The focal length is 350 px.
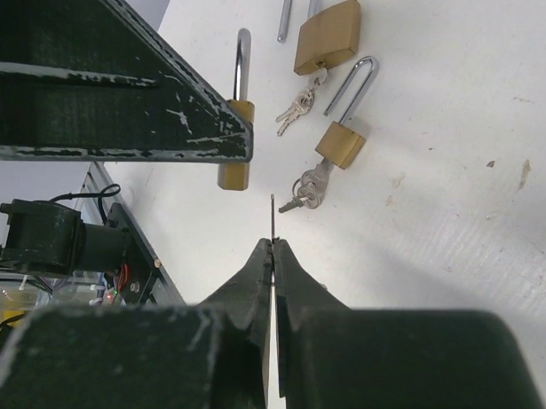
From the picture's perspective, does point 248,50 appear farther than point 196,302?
No

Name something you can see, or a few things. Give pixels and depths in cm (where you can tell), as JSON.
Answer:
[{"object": "thin silver key", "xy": [273, 217]}, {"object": "long open shackle", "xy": [372, 74], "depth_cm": 25.1}]

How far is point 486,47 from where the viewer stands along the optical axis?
197mm

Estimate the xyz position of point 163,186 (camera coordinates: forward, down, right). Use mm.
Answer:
(449, -23, -141)

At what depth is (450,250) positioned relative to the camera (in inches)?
7.34

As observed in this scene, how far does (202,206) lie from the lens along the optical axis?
37.3cm

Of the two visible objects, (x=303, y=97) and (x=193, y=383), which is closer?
(x=193, y=383)

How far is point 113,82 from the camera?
0.330 feet

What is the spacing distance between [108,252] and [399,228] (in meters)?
0.380

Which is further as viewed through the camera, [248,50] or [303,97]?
[303,97]

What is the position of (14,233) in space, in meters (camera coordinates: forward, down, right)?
(0.370, 0.031, -0.277)

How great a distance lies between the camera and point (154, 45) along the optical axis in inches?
4.01

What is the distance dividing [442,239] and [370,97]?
4.52 inches

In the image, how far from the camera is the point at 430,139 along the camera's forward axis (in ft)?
0.685

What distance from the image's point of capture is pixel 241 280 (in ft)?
0.317

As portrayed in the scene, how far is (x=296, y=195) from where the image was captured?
10.87 inches

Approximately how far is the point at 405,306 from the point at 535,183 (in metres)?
0.093

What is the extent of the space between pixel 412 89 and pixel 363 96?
0.123 ft
